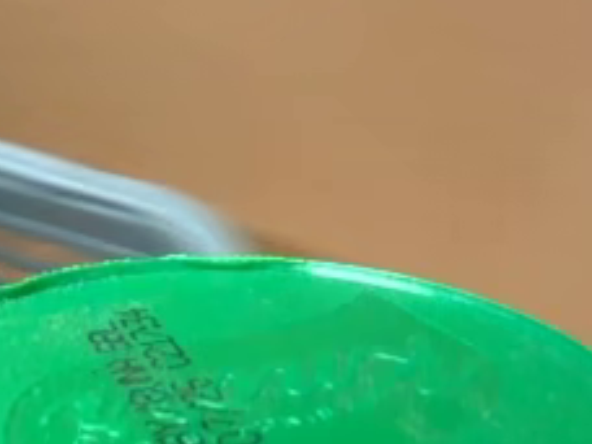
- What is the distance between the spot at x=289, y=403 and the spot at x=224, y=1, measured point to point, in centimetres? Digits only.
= 50.1
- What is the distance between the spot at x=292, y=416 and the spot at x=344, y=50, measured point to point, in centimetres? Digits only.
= 50.3
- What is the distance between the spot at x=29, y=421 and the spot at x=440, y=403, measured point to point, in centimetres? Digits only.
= 3.6
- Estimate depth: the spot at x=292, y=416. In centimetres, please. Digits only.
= 7.3
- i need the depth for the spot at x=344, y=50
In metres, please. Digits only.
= 0.559
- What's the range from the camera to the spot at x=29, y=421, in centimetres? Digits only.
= 7.1
